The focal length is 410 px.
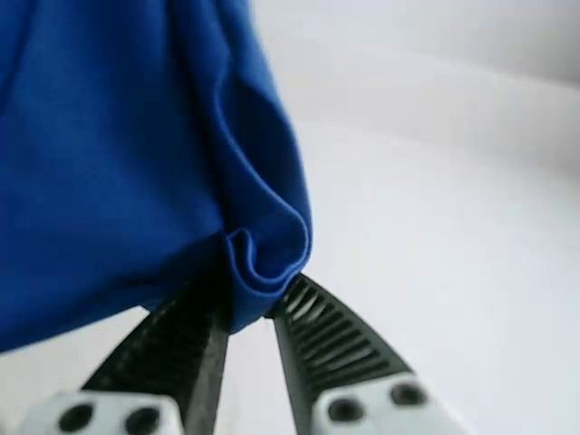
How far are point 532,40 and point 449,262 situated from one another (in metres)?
0.546

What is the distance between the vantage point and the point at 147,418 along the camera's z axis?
0.073 metres

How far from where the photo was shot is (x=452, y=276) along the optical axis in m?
0.694

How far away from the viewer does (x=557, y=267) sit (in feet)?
2.285

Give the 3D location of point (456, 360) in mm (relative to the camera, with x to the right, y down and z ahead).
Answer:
(246, 212, 597)

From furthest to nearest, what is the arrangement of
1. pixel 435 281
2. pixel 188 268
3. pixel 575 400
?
1. pixel 435 281
2. pixel 575 400
3. pixel 188 268

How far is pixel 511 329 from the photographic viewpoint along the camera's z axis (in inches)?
24.67

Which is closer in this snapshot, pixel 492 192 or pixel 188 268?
pixel 188 268

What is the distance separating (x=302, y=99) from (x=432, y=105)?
303 millimetres

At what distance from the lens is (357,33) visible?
0.946m

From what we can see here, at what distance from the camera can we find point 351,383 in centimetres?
8.6

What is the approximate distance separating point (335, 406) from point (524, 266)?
29.19 inches

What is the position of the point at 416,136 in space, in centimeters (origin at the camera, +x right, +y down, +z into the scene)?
(30.8, -18.1, 96.9)

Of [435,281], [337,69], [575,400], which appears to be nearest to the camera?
[575,400]

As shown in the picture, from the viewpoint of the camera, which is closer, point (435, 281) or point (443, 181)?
point (435, 281)

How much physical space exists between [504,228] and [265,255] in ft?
2.469

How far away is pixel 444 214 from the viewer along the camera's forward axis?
2.593 ft

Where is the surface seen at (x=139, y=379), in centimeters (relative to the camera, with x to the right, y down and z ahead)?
(-3.0, 3.4, 8.6)

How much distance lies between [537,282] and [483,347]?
0.540 ft

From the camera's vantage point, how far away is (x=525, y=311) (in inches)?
25.39

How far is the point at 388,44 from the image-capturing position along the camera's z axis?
0.942 meters

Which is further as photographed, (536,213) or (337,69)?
(337,69)

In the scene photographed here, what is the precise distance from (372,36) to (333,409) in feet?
3.239
